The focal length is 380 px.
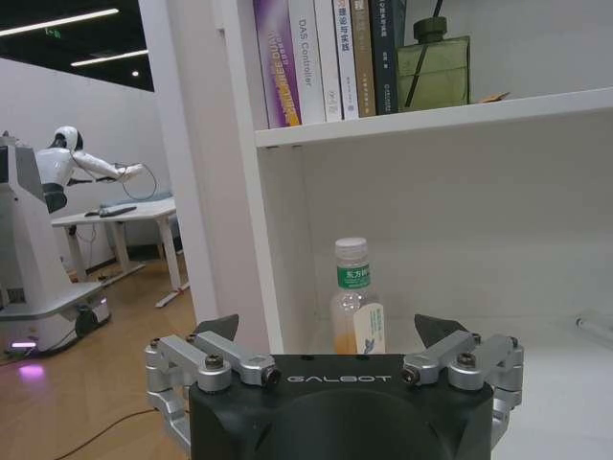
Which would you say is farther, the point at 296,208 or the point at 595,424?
the point at 296,208

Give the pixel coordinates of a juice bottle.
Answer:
(354, 303)

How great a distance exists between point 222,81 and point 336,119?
30.8cm

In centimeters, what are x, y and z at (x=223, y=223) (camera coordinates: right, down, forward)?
(-16.3, -2.3, 73.0)

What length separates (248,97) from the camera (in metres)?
0.42

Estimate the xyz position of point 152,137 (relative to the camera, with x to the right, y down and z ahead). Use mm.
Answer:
(-2064, -1302, 4989)

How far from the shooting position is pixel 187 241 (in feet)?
2.45

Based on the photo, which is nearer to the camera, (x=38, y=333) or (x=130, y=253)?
(x=38, y=333)

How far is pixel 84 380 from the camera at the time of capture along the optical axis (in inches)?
79.54

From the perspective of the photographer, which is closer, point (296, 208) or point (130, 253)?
point (296, 208)

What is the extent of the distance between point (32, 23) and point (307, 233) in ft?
21.02

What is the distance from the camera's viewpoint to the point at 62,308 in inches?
93.47

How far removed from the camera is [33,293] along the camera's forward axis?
2.30 m

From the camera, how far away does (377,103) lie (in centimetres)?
44.2

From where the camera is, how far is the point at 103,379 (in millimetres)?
2010

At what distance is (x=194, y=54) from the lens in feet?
2.17

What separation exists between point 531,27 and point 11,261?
2755mm

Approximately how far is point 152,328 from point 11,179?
1227 millimetres
